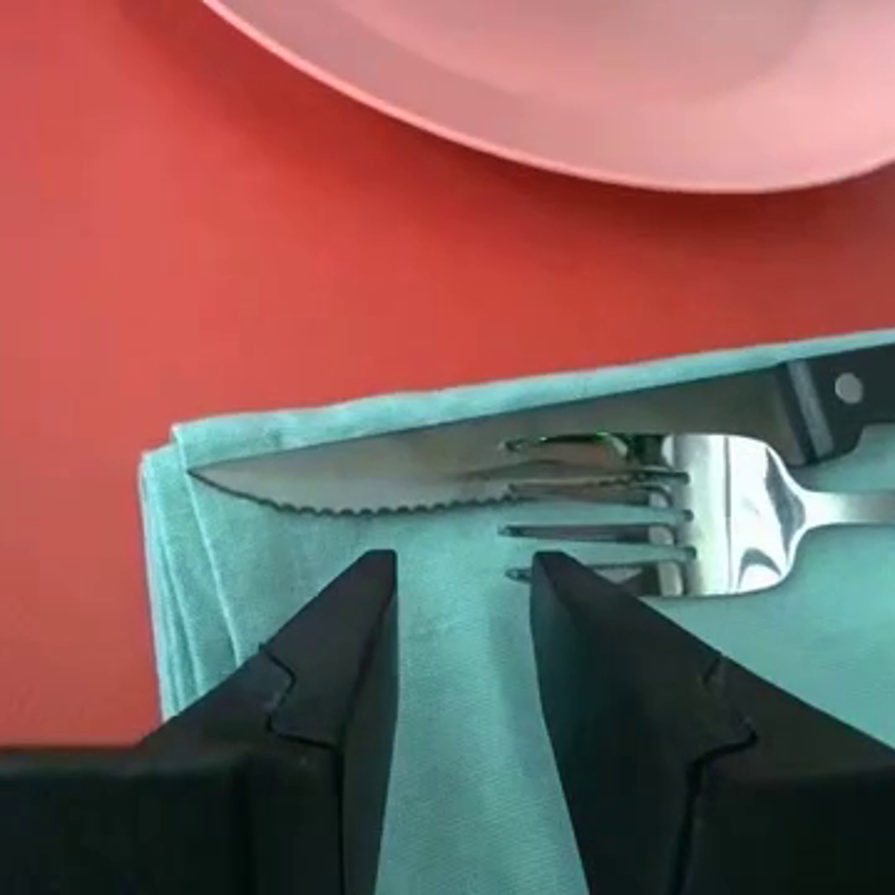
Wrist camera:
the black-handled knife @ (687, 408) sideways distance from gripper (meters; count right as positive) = 0.041
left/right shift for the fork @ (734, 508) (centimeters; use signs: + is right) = 4.9
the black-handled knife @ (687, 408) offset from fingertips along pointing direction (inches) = 1.7
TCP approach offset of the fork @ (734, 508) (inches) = 1.4
